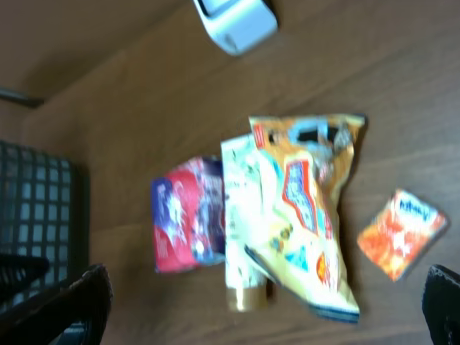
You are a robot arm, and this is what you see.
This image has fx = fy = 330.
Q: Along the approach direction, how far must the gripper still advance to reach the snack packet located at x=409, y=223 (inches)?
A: 6.9 in.
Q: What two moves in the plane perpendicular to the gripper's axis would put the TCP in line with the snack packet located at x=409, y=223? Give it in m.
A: 0.131 m to the right, 0.102 m down.
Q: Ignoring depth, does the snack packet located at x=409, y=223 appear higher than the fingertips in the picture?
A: Yes.
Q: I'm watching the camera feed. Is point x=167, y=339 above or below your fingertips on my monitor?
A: Below.
